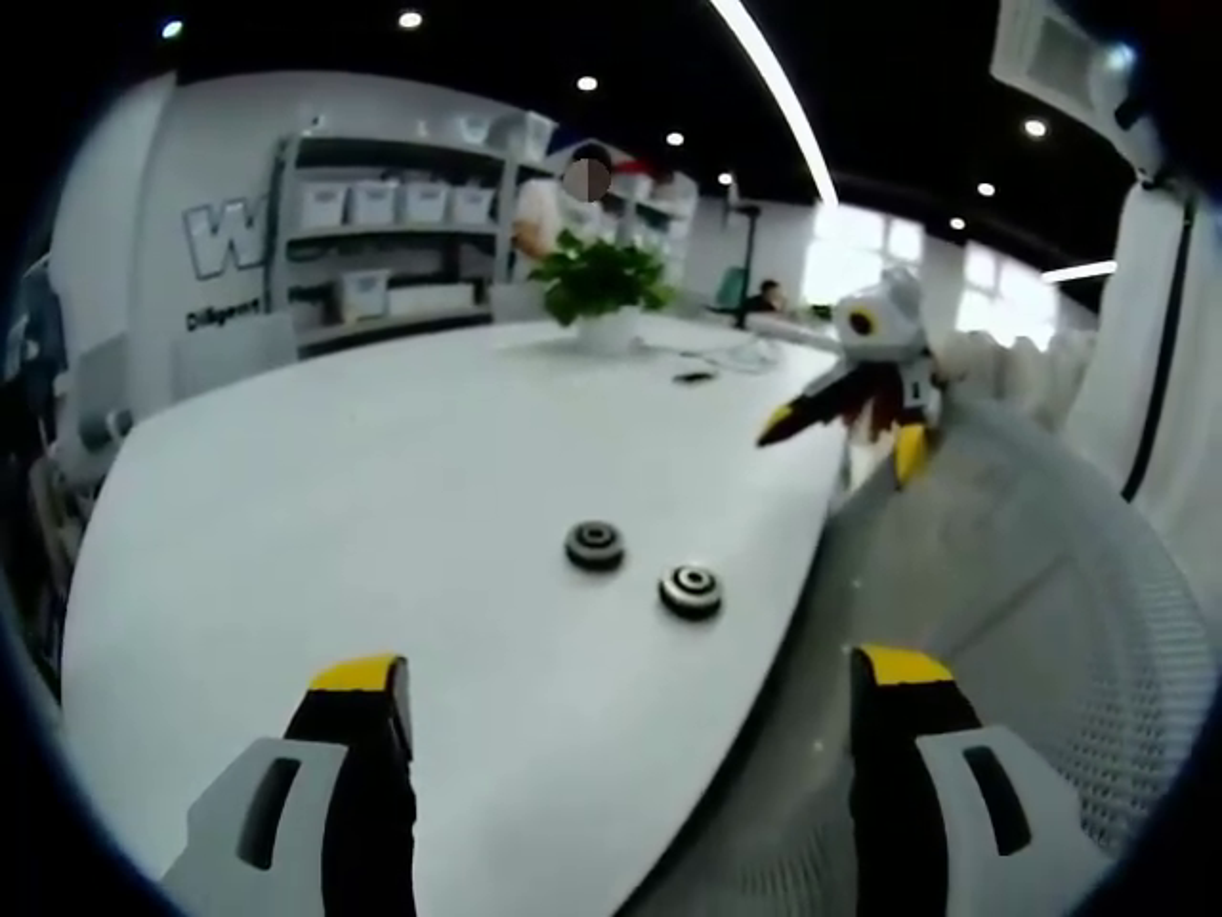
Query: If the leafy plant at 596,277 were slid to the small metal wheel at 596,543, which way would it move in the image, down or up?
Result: down
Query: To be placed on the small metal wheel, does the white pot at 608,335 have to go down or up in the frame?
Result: down
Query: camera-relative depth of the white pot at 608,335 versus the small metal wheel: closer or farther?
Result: farther
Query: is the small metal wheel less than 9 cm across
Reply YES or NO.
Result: YES
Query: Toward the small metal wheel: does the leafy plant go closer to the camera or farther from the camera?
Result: closer
